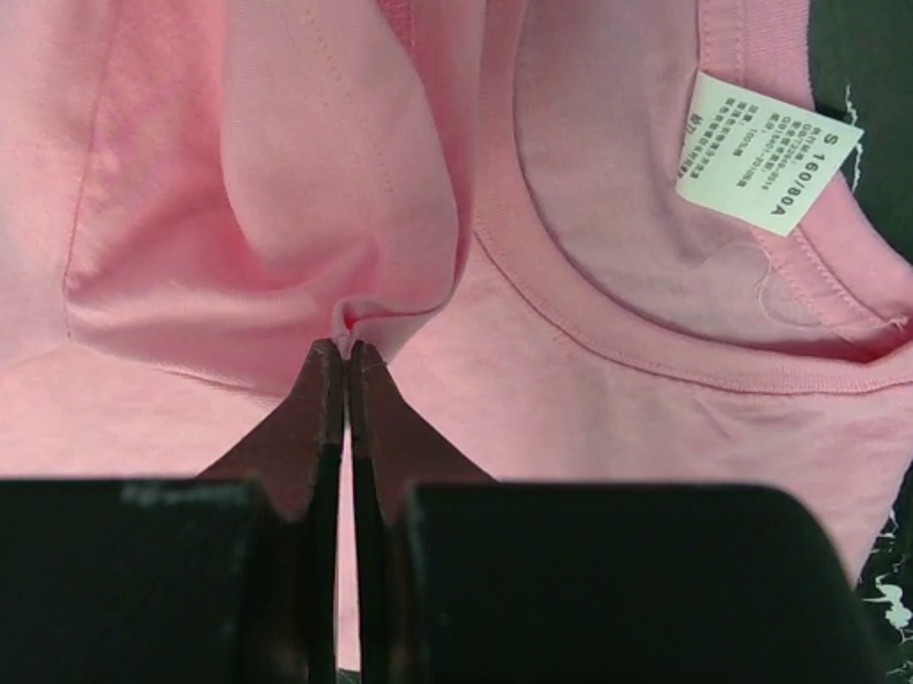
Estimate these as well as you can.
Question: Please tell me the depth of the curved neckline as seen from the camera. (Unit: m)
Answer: Close to 0.151 meters.

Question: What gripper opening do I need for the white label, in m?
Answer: Maybe 0.037 meters.

